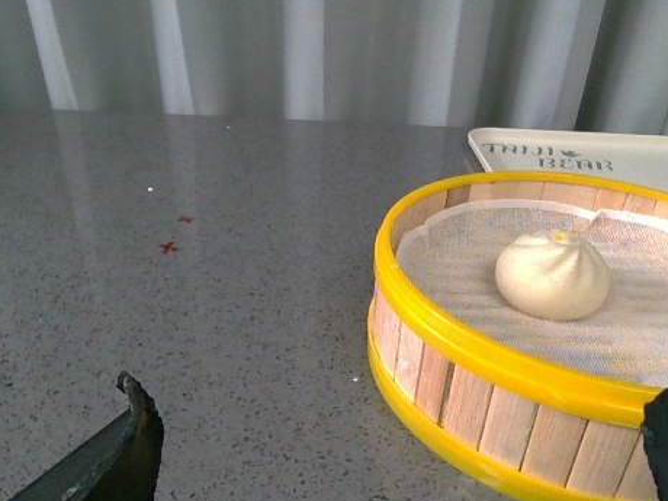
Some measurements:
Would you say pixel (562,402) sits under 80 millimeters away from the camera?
No
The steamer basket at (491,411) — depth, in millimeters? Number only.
218
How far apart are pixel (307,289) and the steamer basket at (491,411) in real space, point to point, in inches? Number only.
6.8
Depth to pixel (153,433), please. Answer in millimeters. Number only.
93
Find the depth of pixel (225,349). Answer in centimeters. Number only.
31.3
